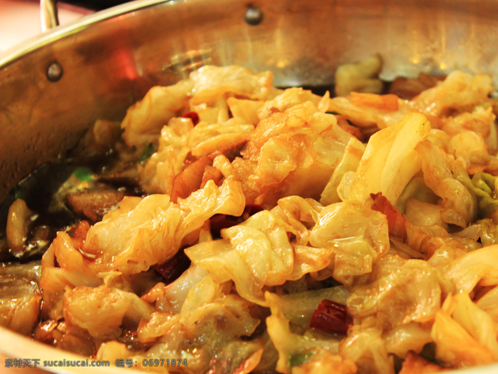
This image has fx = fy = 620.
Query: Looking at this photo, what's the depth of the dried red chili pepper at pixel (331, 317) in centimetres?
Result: 30.9
